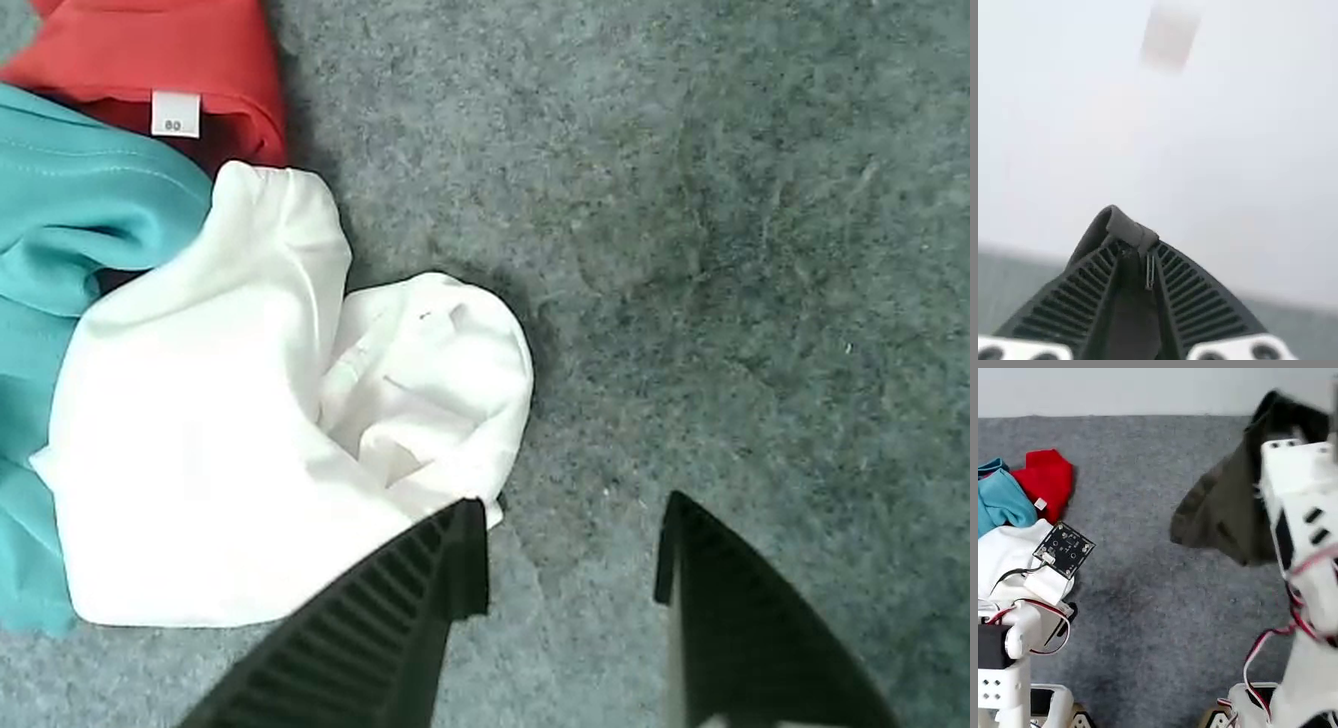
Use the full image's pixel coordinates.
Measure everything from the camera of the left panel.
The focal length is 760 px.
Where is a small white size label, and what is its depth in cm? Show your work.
Location: (173, 113)
Endpoints: (150, 113), (199, 115)
Size in pixels = sqrt((199 - 150)**2 + (115 - 113)**2) = 49 px
True size ~ 1.4 cm
Distance from the camera = focal length * true size / size in pixels = 760 * 1.4 / 49 = 21.7 cm
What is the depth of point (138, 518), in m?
0.21
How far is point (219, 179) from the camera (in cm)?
21.9
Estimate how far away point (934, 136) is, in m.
0.20
